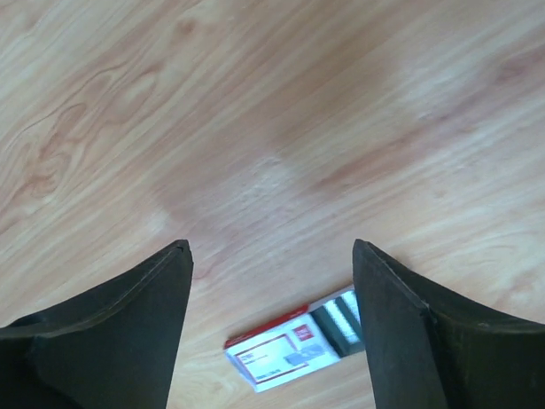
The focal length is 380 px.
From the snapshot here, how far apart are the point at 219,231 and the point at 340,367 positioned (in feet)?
0.392

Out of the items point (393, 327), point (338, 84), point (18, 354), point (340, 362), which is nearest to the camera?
point (18, 354)

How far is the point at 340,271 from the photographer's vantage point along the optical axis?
0.226 m

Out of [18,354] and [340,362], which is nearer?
[18,354]

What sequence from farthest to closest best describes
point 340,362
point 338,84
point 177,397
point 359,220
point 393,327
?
point 177,397 → point 340,362 → point 359,220 → point 338,84 → point 393,327

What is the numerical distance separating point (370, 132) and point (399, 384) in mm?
133

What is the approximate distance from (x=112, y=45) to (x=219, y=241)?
0.424 ft

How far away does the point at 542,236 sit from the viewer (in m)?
0.193

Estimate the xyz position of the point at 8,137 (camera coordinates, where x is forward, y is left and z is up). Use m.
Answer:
(0.250, 0.175, 0.045)

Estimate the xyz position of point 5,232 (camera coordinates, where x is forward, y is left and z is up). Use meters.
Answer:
(0.278, 0.197, -0.020)

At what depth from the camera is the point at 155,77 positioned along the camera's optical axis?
8.41 inches

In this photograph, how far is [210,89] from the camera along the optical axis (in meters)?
0.209

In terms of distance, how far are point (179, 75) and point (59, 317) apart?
0.164 m

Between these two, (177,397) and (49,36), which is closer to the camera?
(49,36)

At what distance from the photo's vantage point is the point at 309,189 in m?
0.214

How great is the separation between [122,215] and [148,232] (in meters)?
0.020

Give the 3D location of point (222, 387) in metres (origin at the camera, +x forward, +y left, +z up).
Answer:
(0.277, 0.036, -0.134)

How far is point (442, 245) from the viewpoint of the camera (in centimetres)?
20.7

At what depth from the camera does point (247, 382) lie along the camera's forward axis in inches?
10.63

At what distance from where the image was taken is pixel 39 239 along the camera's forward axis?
0.273 m

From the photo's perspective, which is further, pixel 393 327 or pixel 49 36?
pixel 49 36

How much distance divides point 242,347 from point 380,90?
17.7 cm

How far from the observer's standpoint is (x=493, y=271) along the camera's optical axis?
0.672 feet
